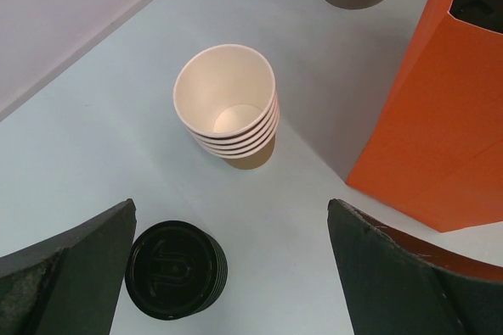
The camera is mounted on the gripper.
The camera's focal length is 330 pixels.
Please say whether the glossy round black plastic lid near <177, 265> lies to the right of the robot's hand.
no
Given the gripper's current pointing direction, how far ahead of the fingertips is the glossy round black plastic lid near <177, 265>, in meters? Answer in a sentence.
The forward distance from the fingertips along the gripper's pointing direction to the glossy round black plastic lid near <177, 265> is 0.051 m.
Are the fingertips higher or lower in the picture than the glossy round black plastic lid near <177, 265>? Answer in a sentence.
In the picture, the fingertips appear higher than the glossy round black plastic lid near <177, 265>.
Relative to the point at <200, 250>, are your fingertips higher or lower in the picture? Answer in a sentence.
In the picture, the fingertips appear higher than the point at <200, 250>.
